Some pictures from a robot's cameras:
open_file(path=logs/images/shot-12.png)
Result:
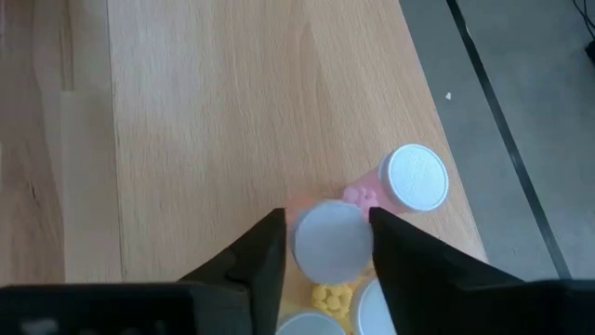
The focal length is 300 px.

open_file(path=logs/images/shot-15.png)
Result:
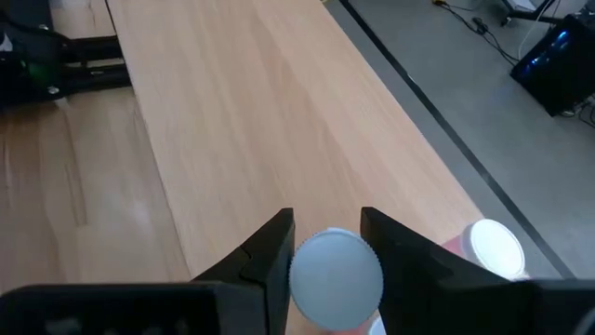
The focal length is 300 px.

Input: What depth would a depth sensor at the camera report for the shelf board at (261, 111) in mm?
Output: 216
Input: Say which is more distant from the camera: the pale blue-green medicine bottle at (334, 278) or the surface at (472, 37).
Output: surface at (472, 37)
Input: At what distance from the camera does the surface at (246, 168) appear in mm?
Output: 188
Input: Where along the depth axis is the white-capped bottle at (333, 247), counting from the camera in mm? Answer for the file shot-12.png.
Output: 97
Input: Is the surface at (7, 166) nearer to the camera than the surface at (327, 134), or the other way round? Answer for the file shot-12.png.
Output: surface at (327, 134)
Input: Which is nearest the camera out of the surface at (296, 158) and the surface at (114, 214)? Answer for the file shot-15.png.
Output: surface at (296, 158)
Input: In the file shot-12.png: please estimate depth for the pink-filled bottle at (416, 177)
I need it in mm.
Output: 112
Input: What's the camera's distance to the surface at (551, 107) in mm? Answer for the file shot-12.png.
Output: 1719
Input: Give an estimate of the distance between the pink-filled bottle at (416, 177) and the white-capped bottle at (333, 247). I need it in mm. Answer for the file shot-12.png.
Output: 42
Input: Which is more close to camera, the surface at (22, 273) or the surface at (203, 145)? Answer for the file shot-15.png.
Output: surface at (203, 145)
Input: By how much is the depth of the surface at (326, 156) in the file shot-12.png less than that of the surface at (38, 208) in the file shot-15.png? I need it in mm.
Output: 107
